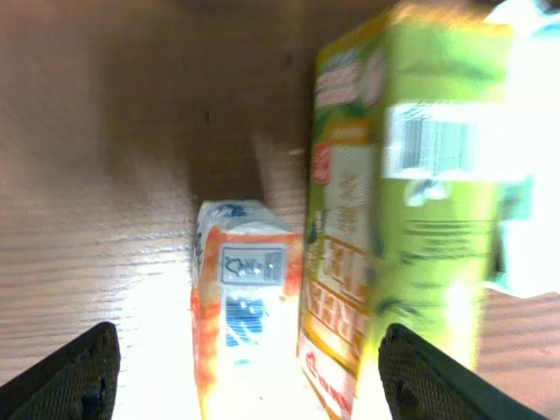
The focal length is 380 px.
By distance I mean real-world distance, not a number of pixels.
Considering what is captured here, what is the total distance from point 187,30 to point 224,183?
0.058 meters

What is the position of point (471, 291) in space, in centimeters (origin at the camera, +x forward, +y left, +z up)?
(11.4, -5.5, -2.3)

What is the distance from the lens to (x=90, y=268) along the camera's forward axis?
143 mm

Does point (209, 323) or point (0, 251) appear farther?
point (0, 251)

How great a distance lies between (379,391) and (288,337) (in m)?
0.032

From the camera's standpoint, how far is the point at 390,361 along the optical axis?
0.306 ft

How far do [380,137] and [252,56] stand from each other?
66 mm

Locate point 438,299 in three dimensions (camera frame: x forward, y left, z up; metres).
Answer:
(0.111, -0.044, -0.025)

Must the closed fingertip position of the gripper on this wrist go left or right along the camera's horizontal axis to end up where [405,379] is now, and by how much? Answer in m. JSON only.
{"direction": "right", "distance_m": 0.036}

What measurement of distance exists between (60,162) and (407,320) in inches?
5.10

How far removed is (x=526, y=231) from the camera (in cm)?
16.0

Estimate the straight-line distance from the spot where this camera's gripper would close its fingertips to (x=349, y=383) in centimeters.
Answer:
4.7

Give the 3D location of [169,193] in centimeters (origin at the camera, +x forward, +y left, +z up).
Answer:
(14.5, 4.3, 0.7)

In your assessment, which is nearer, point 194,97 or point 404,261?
point 404,261

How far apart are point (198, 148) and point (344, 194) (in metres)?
0.058

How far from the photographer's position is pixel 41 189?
134mm

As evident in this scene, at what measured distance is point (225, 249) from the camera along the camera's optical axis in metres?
0.103

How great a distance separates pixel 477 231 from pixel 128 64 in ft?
0.417

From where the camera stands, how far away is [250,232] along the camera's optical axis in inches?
4.07

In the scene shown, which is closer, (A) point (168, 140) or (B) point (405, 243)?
(B) point (405, 243)

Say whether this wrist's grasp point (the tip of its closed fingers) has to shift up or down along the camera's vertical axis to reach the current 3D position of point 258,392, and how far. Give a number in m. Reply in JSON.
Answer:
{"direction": "down", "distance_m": 0.021}

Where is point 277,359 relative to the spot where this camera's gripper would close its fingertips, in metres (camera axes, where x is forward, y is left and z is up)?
(0.017, -0.008, -0.010)

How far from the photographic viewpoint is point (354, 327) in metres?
0.121

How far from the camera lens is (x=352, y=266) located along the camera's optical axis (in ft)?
0.403

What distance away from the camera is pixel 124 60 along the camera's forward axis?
133 millimetres
